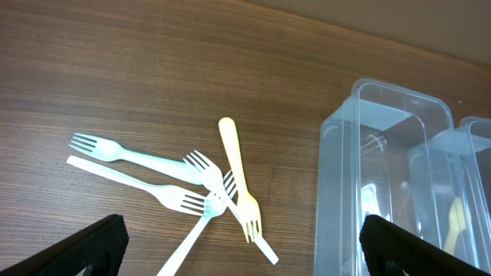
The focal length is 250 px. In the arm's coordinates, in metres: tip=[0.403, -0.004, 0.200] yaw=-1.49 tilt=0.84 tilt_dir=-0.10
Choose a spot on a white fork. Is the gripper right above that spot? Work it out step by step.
White fork: pixel (178, 198)
Spot straight below the gripper: (207, 229)
Gap right in the picture ~ -0.036 m
Gap up in the picture ~ 0.034 m
Picture right, in the arm's axes = (cos(yaw), sin(yaw)) = (cos(-1.49), sin(-1.49)) = (0.081, -0.997)
Picture up, in the arm's axes = (-sin(yaw), cos(yaw)) = (0.997, 0.081)
Move = gap right * picture right + gap up * picture up = -0.036 * (0.081, -0.997) + 0.034 * (0.997, 0.081) = (0.031, 0.039) m
Goal = tip + move = (0.403, -0.004) + (0.031, 0.039) = (0.434, 0.035) m
Distance to move = sqrt(0.031**2 + 0.039**2) = 0.050 m
Lined up (within 0.02 m)? 0.050 >= 0.02, so no
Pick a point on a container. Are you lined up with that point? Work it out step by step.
Container: pixel (391, 173)
Spot straight below the gripper: (207, 229)
Gap right in the picture ~ 0.268 m
Gap up in the picture ~ 0.083 m
Picture right, in the arm's axes = (cos(yaw), sin(yaw)) = (cos(-1.49), sin(-1.49)) = (0.081, -0.997)
Picture up, in the arm's axes = (-sin(yaw), cos(yaw)) = (0.997, 0.081)
Move = gap right * picture right + gap up * picture up = 0.268 * (0.081, -0.997) + 0.083 * (0.997, 0.081) = (0.104, -0.260) m
Goal = tip + move = (0.403, -0.004) + (0.104, -0.260) = (0.507, -0.264) m
Distance to move = sqrt(0.104**2 + (-0.260)**2) = 0.280 m
Lined up (within 0.02 m)? 0.280 >= 0.02, so no
